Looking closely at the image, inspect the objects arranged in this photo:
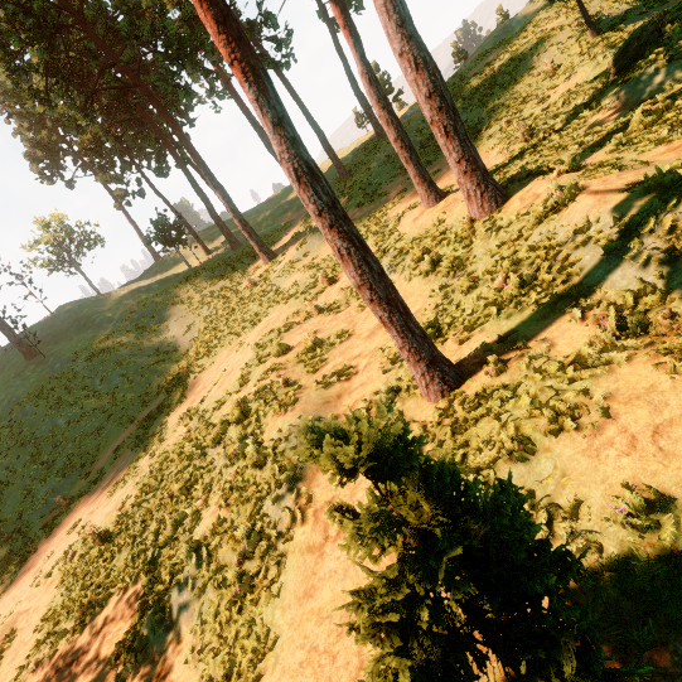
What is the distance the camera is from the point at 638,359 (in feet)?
18.7

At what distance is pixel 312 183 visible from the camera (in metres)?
6.46

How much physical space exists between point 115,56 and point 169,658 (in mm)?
29105

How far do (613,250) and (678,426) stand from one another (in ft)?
11.7

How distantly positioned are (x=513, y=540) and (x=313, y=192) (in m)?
5.50

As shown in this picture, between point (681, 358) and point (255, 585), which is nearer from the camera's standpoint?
point (681, 358)

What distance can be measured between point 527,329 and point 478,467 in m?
3.10

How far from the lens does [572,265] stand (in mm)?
7873

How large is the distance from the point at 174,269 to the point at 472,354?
151ft

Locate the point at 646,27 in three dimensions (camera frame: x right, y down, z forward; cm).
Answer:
(1064, -1098, 1494)

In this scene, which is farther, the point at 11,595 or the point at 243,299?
the point at 243,299

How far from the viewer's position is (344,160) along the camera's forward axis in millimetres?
39986

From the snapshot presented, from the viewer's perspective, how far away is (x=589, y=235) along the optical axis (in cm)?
772

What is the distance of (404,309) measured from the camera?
7.31 metres

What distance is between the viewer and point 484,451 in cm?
607

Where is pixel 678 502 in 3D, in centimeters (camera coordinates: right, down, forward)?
(336, 162, 417)

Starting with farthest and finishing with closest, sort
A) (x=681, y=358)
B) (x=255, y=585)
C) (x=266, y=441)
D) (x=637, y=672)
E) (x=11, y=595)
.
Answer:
(x=11, y=595) > (x=266, y=441) > (x=255, y=585) > (x=681, y=358) > (x=637, y=672)

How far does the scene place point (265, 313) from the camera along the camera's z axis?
68.3ft

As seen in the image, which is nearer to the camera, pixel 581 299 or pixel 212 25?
pixel 212 25

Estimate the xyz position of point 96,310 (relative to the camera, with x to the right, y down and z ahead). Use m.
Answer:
(-24.91, -3.03, 39.83)

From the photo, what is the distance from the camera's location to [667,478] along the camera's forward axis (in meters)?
4.37

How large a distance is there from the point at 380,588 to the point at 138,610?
34.4ft

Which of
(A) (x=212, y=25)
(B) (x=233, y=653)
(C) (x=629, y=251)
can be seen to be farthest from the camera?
(C) (x=629, y=251)
